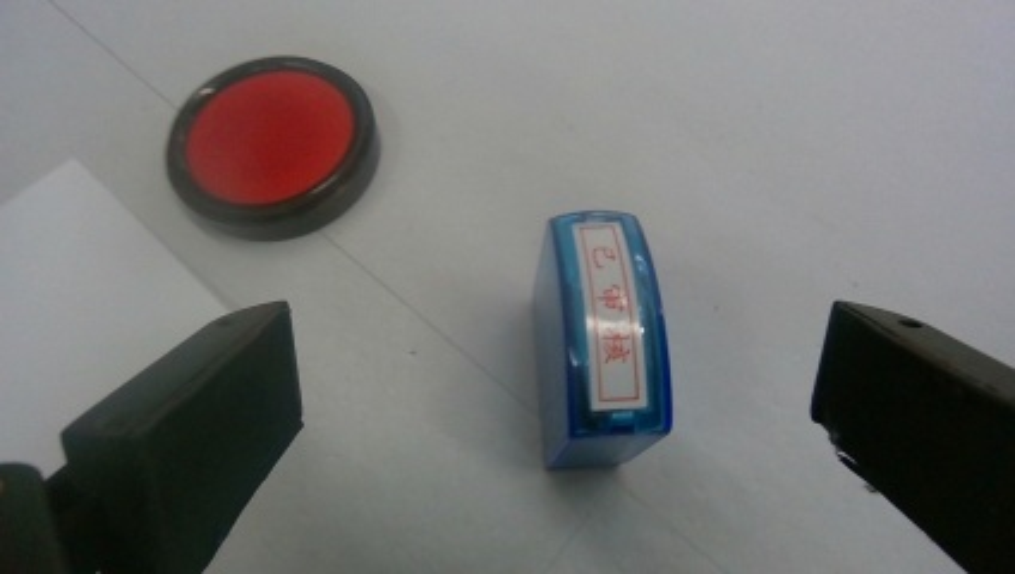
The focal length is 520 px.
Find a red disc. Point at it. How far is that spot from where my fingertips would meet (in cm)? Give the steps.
Where the fingertips would meet: pixel (547, 316), depth ≈ 11.2 cm
Red disc: pixel (274, 130), depth ≈ 17.3 cm
Forward = object depth - fingertip depth = 17.3 - 11.2 = 6.1 cm
Right of the fingertips ≈ -8.6 cm
Down from the fingertips ≈ -5.9 cm
Total distance = √(forward² + right² + down²) = √(6.1² + (-8.6)² + (-5.9)²) = 12.1 cm
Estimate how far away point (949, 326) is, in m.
0.156
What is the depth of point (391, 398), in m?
0.150
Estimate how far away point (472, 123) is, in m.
0.187
